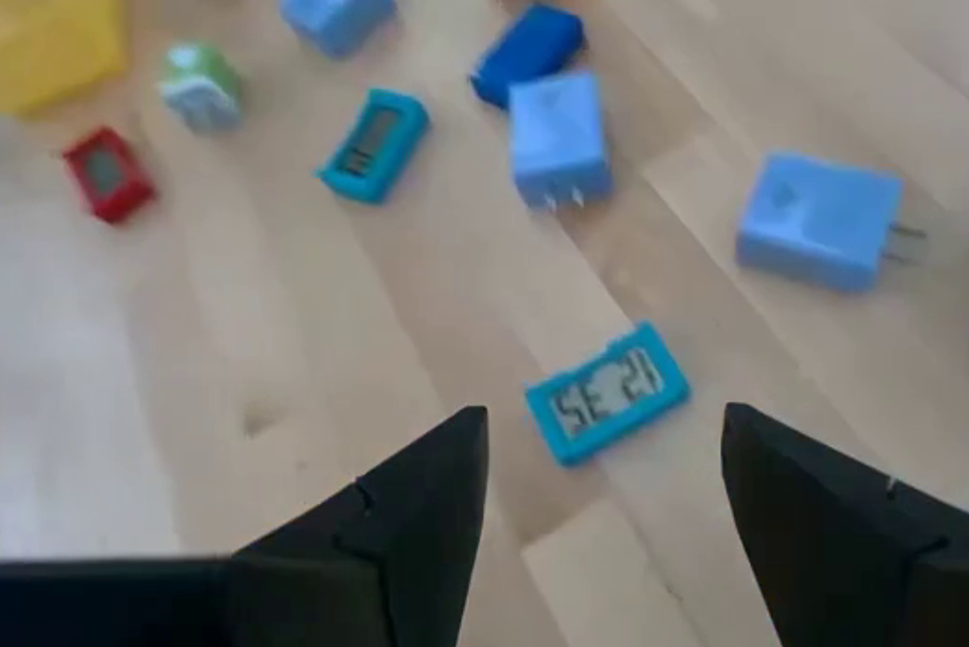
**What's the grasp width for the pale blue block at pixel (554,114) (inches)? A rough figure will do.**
2 in

